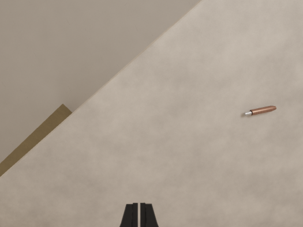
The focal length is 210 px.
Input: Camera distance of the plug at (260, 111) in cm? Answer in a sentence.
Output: In camera coordinates, the plug at (260, 111) has a depth of 31.7cm.
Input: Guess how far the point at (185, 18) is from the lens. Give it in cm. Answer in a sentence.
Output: The image puts the point at (185, 18) at a depth of 27.1cm.
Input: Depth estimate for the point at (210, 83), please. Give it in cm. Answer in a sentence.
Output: In this image, the depth of the point at (210, 83) is roughly 30.4cm.
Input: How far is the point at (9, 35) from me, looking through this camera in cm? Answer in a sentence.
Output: Seen from the camera, the point at (9, 35) lies at a depth of 105.8cm.
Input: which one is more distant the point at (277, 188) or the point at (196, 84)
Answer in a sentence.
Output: Comparing the point at (277, 188) with the point at (196, 84), the object at greater depth is the point at (277, 188).
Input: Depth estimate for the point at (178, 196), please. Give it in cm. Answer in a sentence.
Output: In camera coordinates, the point at (178, 196) has a depth of 36.6cm.
